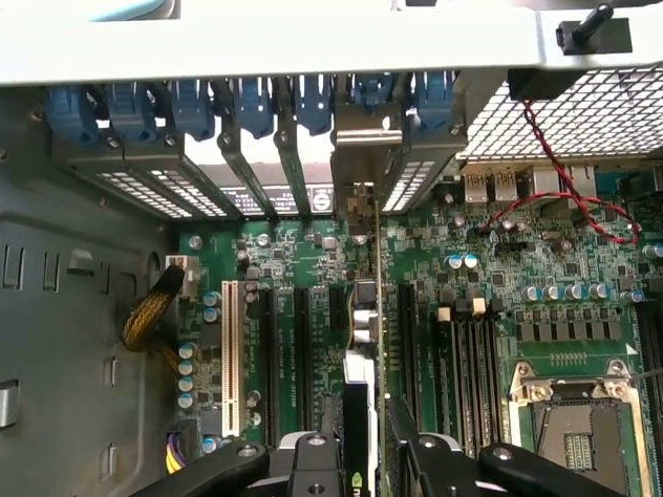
the point at x=612, y=299 range from camera (inches): 9.7
the green main board seen at x=456, y=268 range from camera (inches): 9.8
the silver end bracket seen at x=365, y=153 range from camera (inches): 6.1
the point at x=94, y=96 range from camera (inches): 5.4
the point at x=444, y=176 range from camera (inches): 9.2
